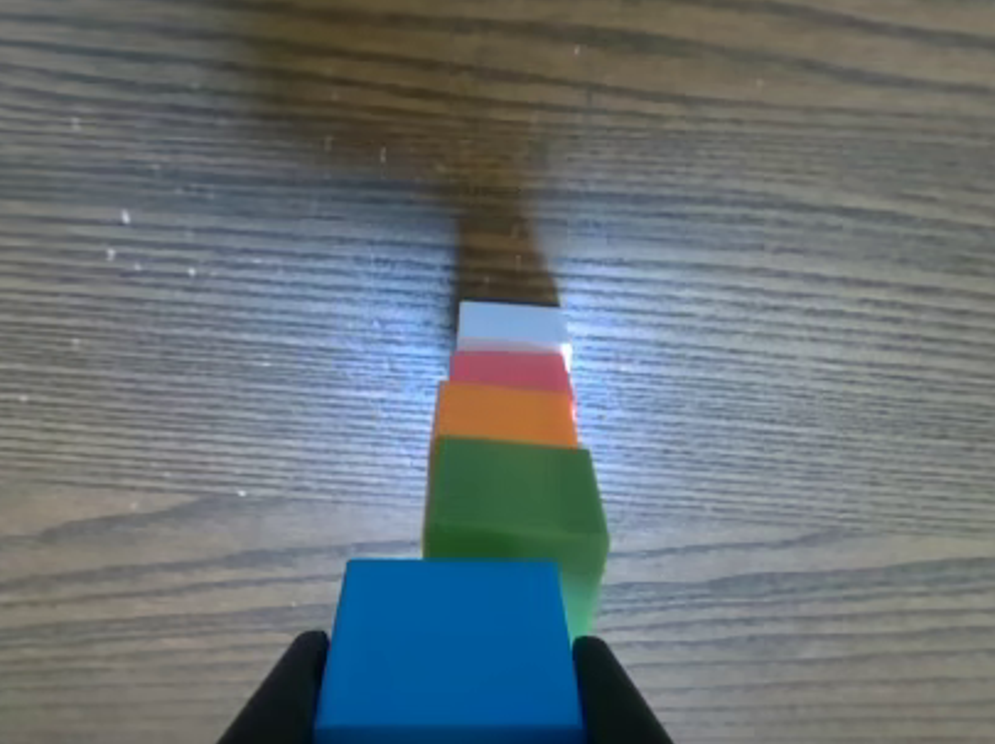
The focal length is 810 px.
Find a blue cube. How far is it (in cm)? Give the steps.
Position in the image: (445, 730)
Opposite edges: (318, 713), (578, 713)
Size in the image = 578 - 318 = 260 px
Real size ≈ 2.5 cm
Depth = focal length * real size / size in the image = 810 * 2.5 / 260 = 7.8 cm
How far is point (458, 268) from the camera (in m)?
0.200
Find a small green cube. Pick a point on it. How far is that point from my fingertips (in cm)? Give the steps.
Where the fingertips would meet: at (448, 680), depth ≈ 9.9 cm
Small green cube: at (512, 489), depth ≈ 12.8 cm
Forward = object depth - fingertip depth = 12.8 - 9.9 = 2.9 cm
Right of the fingertips ≈ 1.0 cm
Down from the fingertips ≈ -2.1 cm
Straight-line distance = sqrt(forward^2 + right^2 + down^2) = sqrt(2.9^2 + 1.0^2 + (-2.1)^2) = 3.7 cm
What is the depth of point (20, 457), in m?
0.228
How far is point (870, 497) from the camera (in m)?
0.224
